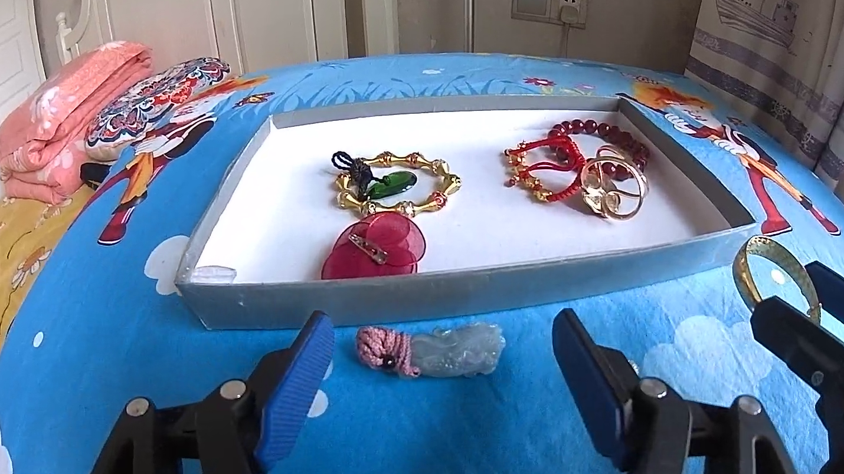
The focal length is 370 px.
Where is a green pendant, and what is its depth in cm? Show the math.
Location: (393, 183)
Endpoints: (367, 192), (415, 176)
Span in the image = √((415 − 367)² + (192 − 176)²) = 51 px
True span ≈ 3.0 cm
Depth = focal length × true span / span in the image = 370 × 3.0 / 51 = 21.8 cm
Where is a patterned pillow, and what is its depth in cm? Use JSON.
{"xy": [144, 101], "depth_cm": 47.4}
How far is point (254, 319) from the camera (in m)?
0.13
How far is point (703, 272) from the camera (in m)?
0.17
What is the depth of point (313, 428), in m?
0.11
